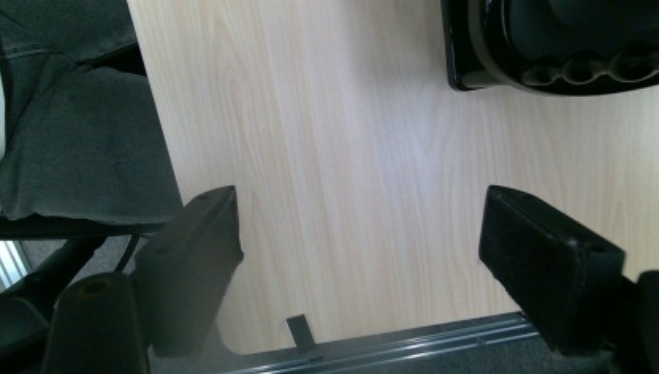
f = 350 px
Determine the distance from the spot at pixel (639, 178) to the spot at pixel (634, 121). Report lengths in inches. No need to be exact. About 2 in, straight-line.
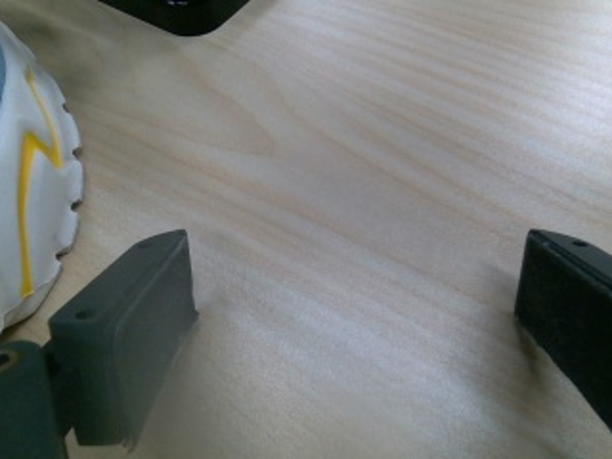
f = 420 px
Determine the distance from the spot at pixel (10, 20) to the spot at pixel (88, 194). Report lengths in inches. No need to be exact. About 4 in, straight-line.
